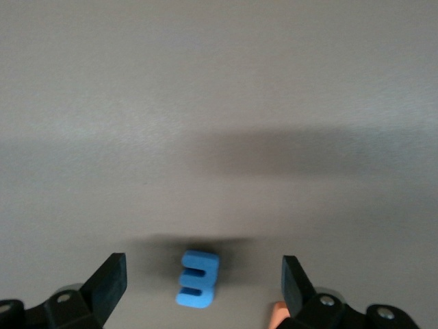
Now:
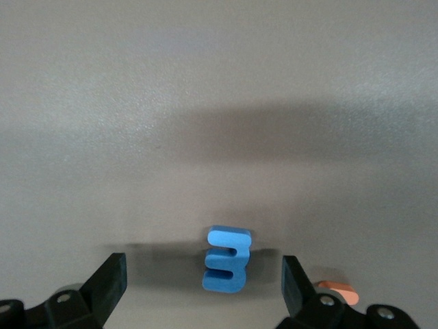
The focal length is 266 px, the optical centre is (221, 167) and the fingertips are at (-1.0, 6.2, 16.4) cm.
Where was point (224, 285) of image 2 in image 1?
[195, 301]
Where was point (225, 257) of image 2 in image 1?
[196, 277]
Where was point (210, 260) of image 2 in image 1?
[183, 279]
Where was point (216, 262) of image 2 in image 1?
[189, 281]
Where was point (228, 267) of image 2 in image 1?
[198, 286]
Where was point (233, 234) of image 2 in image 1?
[204, 259]
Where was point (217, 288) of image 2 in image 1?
[188, 303]
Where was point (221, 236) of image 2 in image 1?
[193, 259]
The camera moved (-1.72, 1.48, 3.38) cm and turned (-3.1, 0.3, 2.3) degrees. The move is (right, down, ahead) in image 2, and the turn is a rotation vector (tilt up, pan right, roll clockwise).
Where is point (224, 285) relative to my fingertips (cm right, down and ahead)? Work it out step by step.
Match in image 1: (195, 301)
Lens distortion: small
With the camera's turn undone = (195, 301) rotated by (3.1, -0.3, -2.3) degrees = (199, 284)
Shift in x = 199 − 224 = -25 px
Pixels from centre = 199 − 221 = -22 px
Depth = (focal length × move right − pixels from centre × move ahead) / shift = (266 × (-1.72) − (-22) × 3.38) / (-25) = (-457.52 − (-74.36)) / (-25) = -383.16 / (-25) = 15.3 cm
Right of the camera = (x − centre x) × depth / focal length = (224 − 221) × 15.3 / 266 = 0.2 cm
Down from the camera = (y − centre y) × depth / focal length = (285 − 167) × 15.3 / 266 = 6.8 cm
From the fingertips = (right, down, depth) − fingertips = (0.2, 6.8, 15.3) − (-1.0, 6.2, 16.4) = (1.2, 0.6, -1.1) cm
Between the fingers? yes
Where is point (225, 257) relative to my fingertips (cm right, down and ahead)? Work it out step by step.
Match in image 1: (196, 277)
Lens distortion: small
With the camera's turn undone = (196, 277) rotated by (3.1, -0.3, -2.3) degrees = (199, 261)
Shift in x = 199 − 225 = -26 px
Pixels from centre = 199 − 221 = -22 px
Depth = (focal length × move right − pixels from centre × move ahead) / shift = (266 × (-1.72) − (-22) × 3.38) / (-26) = (-457.52 − (-74.36)) / (-26) = -383.16 / (-26) = 14.7 cm
Right of the camera = (x − centre x) × depth / focal length = (225 − 221) × 14.7 / 266 = 0.2 cm
Down from the camera = (y − centre y) × depth / focal length = (257 − 167) × 14.7 / 266 = 5.0 cm
From the fingertips = (right, down, depth) − fingertips = (0.2, 5.0, 14.7) − (-1.0, 6.2, 16.4) = (1.2, -1.2, -1.7) cm
Between the fingers? maybe
